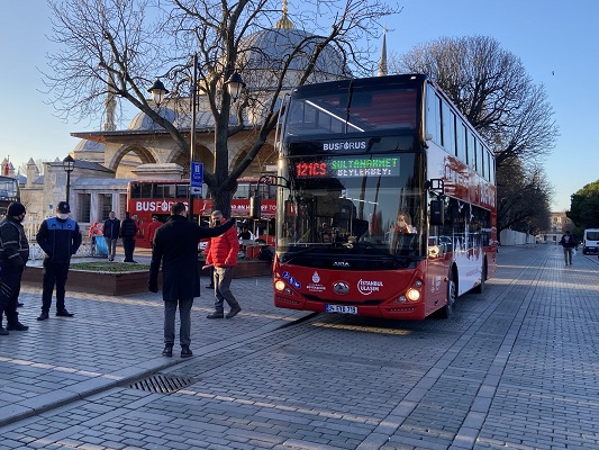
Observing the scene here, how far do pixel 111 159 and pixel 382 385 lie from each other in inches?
1847

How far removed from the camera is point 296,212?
30.2ft

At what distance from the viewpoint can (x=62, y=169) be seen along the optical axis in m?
45.0

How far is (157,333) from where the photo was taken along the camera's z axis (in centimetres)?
839

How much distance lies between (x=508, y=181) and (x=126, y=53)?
3420cm

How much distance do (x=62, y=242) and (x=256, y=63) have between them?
11229mm

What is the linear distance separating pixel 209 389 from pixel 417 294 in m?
3.93

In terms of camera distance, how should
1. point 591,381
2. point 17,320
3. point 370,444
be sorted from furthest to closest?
1. point 17,320
2. point 591,381
3. point 370,444

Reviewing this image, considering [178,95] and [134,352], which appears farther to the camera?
[178,95]

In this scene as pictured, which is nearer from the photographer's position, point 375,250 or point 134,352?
point 134,352

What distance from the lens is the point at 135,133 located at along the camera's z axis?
47011 mm

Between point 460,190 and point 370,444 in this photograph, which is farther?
point 460,190

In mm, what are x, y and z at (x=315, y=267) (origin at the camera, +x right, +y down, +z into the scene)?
(238, 649, 9030)

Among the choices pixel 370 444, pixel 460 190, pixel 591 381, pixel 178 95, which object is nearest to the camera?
pixel 370 444

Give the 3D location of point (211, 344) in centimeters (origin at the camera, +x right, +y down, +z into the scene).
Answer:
(-119, 162, 787)

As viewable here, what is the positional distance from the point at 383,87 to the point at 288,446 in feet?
20.5

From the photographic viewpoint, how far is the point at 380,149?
8.85 metres

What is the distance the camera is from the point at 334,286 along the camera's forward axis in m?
8.90

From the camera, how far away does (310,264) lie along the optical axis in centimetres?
906

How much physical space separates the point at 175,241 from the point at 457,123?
706 centimetres

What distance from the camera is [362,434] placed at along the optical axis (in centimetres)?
464

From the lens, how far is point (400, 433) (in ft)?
15.5

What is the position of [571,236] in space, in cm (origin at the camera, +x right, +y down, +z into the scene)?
(1461, 63, 3239)
